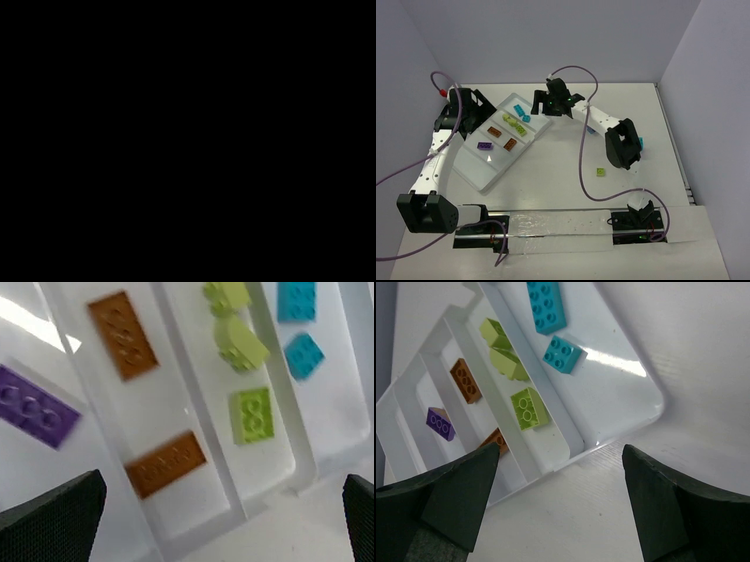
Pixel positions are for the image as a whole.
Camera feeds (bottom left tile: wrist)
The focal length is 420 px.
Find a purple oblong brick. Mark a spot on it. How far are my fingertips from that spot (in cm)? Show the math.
Where the fingertips would meet: pixel (222, 480), depth ≈ 14.9 cm
Purple oblong brick: pixel (26, 407), depth ≈ 29.0 cm
Forward = object depth − fingertip depth = 29.0 − 14.9 = 14.1 cm
Right of the fingertips ≈ -14.3 cm
Down from the fingertips ≈ -3.3 cm
Distance = √(forward² + right² + down²) = √(14.1² + (-14.3)² + (-3.3)²) = 20.4 cm
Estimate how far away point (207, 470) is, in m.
0.38
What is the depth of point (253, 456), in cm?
39.8
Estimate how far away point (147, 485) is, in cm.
34.4
